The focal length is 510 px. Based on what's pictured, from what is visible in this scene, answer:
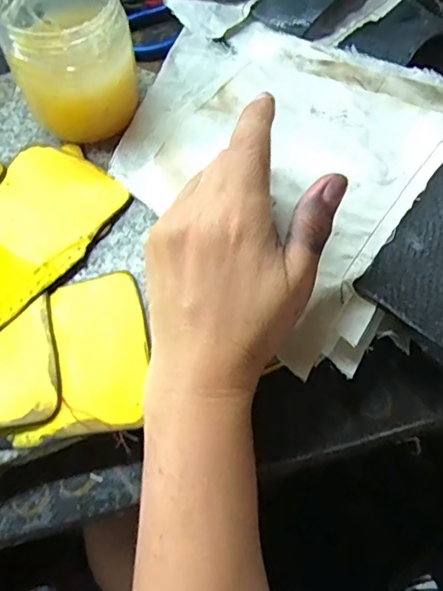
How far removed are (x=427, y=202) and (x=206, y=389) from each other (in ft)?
0.519

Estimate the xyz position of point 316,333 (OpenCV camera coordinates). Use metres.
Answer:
(0.052, 0.021, 0.280)

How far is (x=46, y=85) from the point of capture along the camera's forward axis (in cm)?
29.9

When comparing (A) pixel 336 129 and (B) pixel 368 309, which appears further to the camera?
(A) pixel 336 129

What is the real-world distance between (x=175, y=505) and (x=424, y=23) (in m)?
0.403

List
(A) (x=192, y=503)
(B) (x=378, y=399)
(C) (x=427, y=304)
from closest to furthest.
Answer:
1. (A) (x=192, y=503)
2. (C) (x=427, y=304)
3. (B) (x=378, y=399)

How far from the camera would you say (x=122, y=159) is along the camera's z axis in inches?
13.11

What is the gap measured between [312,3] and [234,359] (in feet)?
1.052

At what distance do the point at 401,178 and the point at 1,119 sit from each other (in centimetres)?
27.3

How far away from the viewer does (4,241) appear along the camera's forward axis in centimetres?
30.7

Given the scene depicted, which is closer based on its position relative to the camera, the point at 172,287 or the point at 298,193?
the point at 172,287

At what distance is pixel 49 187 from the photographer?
0.322 metres

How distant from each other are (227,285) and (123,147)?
0.503 ft

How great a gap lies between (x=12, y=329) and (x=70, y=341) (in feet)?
0.105

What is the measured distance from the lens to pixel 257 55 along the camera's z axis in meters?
0.368

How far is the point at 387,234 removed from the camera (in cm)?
28.1

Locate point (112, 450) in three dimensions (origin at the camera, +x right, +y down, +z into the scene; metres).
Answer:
(-0.058, 0.083, 0.280)

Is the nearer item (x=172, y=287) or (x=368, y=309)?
(x=172, y=287)

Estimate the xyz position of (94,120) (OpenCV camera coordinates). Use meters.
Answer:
(-0.081, -0.111, 0.324)

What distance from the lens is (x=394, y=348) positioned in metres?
0.292

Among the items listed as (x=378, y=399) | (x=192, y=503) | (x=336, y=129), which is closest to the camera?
(x=192, y=503)

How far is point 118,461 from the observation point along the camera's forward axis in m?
0.281

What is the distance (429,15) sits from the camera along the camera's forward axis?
415 mm
